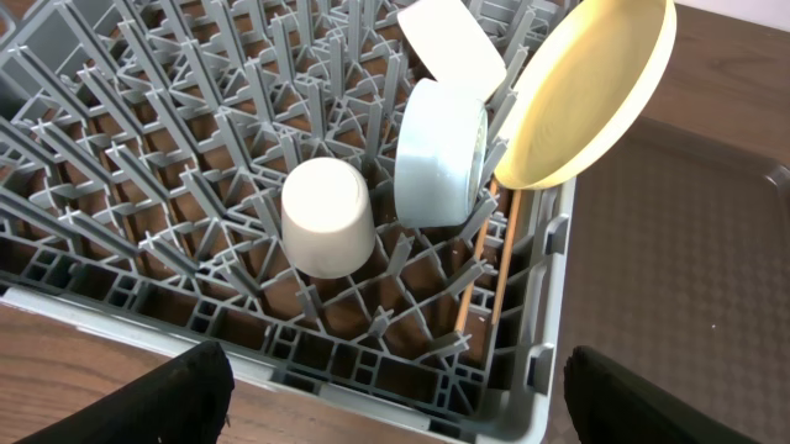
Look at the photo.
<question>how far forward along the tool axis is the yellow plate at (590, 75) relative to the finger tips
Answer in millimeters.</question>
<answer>285</answer>
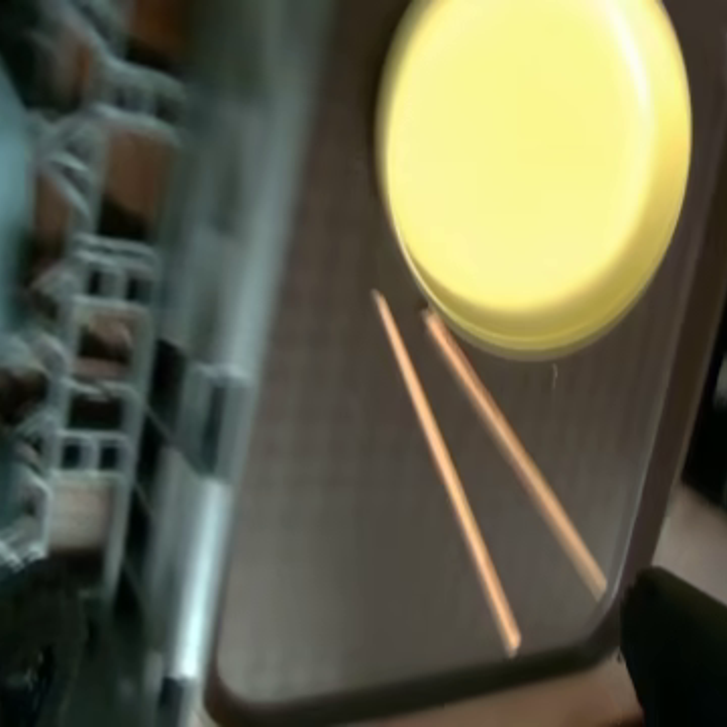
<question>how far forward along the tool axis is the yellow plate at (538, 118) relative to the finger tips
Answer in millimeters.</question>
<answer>273</answer>
